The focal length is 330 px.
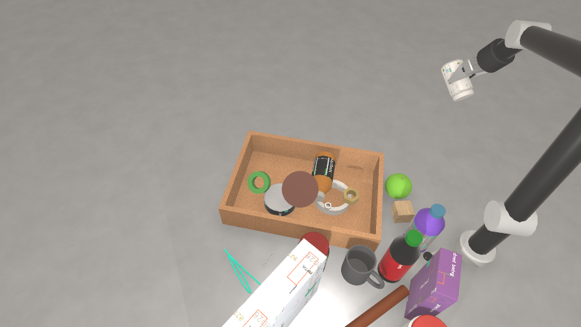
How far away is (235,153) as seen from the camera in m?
0.979

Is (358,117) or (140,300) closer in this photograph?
(140,300)

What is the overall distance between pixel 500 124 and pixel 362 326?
82.3 cm

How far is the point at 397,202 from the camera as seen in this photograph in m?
0.841

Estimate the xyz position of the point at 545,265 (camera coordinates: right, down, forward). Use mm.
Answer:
(612, 245, 793)

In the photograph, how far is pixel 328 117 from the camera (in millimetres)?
1083

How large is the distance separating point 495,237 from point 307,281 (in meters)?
0.433

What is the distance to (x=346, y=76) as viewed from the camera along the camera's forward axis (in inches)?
48.06

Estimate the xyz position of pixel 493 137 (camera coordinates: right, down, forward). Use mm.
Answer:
(646, -83, 1050)

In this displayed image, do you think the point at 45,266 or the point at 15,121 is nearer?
the point at 45,266

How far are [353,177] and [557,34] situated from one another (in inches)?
21.12

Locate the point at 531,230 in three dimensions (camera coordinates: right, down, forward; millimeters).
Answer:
(474, 132, 651)

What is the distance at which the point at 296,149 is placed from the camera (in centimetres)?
94.0

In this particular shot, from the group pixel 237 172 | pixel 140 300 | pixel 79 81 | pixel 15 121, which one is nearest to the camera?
pixel 140 300

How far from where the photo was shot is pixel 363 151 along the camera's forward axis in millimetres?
899

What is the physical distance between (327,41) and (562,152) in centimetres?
100.1

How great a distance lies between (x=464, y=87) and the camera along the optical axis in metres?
1.012

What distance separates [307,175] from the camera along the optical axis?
2.695 ft

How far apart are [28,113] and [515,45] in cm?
141.0

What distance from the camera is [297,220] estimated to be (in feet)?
2.508

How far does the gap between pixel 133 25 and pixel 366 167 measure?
114.6cm

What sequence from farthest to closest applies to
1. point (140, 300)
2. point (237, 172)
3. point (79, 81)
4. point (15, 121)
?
point (79, 81), point (15, 121), point (237, 172), point (140, 300)
